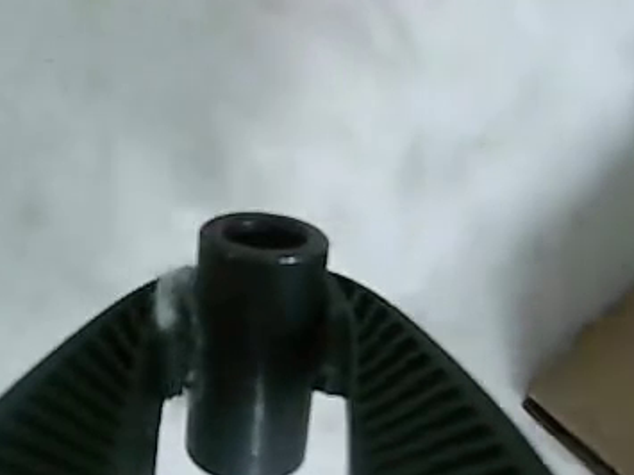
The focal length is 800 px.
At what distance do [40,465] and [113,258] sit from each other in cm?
7.0

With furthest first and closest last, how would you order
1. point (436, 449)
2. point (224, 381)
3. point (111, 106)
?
point (111, 106) > point (224, 381) > point (436, 449)

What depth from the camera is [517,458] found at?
9.3 centimetres

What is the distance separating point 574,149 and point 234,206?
0.238 feet

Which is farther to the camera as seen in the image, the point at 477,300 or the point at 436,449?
the point at 477,300

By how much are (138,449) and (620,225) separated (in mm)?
121

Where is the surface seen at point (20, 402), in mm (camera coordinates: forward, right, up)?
(99, -37, -20)

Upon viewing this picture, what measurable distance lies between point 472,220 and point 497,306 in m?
0.020

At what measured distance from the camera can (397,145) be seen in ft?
0.539

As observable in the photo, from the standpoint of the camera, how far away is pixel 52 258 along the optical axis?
15.4 centimetres

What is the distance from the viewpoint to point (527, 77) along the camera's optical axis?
0.167 meters

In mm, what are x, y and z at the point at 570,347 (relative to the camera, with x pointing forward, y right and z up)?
(182, 55, -24)

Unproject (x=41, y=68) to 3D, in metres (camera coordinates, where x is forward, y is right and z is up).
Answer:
(0.147, -0.051, 0.032)

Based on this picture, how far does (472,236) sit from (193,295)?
0.071 meters

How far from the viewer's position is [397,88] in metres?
0.162

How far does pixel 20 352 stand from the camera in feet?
0.515

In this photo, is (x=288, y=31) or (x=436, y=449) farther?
(x=288, y=31)

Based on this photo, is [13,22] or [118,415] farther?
[13,22]

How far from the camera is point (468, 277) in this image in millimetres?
174

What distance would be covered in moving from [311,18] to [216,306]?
66 mm

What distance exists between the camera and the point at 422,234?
170 millimetres

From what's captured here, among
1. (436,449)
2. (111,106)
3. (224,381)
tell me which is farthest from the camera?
(111,106)

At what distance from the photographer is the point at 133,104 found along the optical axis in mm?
151
